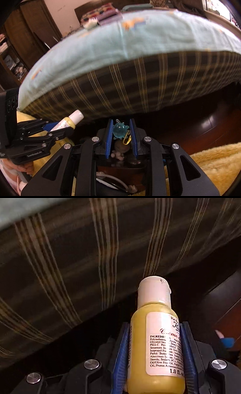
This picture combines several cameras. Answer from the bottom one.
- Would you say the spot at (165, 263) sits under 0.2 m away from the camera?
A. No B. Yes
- B
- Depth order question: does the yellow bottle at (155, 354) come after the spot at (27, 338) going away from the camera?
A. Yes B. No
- B
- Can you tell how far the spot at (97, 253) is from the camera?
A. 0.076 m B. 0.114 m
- B
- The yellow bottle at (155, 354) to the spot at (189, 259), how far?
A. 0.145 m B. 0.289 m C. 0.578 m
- A
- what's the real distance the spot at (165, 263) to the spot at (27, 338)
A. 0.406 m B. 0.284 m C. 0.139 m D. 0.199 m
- C
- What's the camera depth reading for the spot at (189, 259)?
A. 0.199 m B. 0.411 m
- A
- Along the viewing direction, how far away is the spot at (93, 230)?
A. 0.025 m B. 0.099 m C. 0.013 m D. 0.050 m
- B
